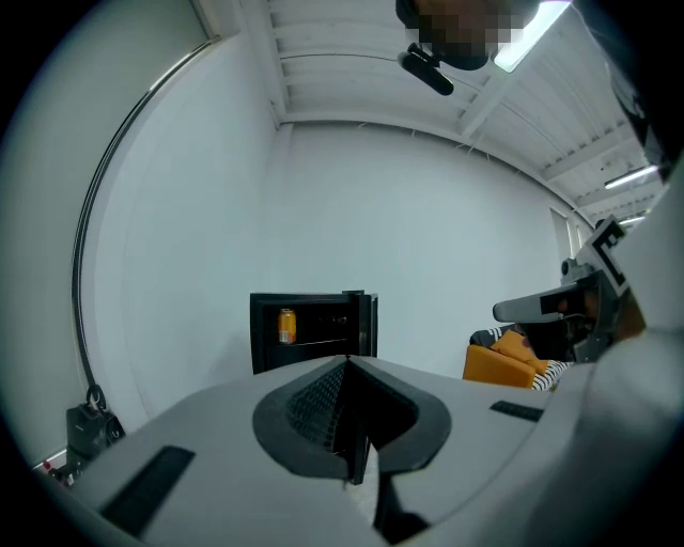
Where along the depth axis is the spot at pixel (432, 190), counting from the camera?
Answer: 4.4 ft.
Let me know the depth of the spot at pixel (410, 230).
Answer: 4.3 ft.
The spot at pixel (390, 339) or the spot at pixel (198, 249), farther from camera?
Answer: The spot at pixel (390, 339).
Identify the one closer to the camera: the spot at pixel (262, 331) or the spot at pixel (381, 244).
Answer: The spot at pixel (262, 331).
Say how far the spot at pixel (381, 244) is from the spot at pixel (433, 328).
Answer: 2.9 ft.
